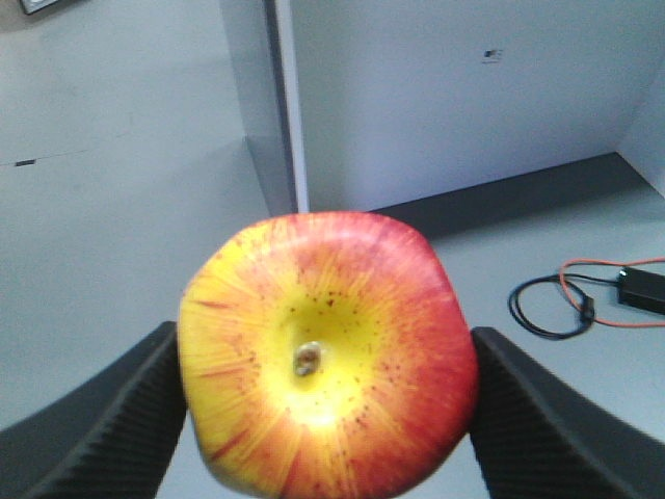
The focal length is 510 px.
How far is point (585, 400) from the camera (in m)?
0.085
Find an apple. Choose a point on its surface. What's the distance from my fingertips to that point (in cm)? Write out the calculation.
Where the fingertips would meet: at (331, 362), depth ≈ 12.0 cm
Apple: at (325, 353), depth ≈ 10.3 cm
Forward = object depth − fingertip depth = 10.3 − 12.0 = -1.7 cm
Right of the fingertips ≈ -0.1 cm
Down from the fingertips ≈ -0.6 cm
Total distance = √(forward² + right² + down²) = √((-1.7)² + (-0.1)² + (-0.6)²) = 1.8 cm
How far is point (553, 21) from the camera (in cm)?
122.5
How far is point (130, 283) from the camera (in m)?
1.372
